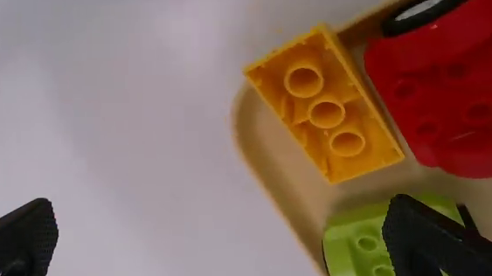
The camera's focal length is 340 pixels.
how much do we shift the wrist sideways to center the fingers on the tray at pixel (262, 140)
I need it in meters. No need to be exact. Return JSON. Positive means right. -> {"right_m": 0.02}
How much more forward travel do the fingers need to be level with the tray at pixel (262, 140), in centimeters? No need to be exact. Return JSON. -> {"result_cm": 6}
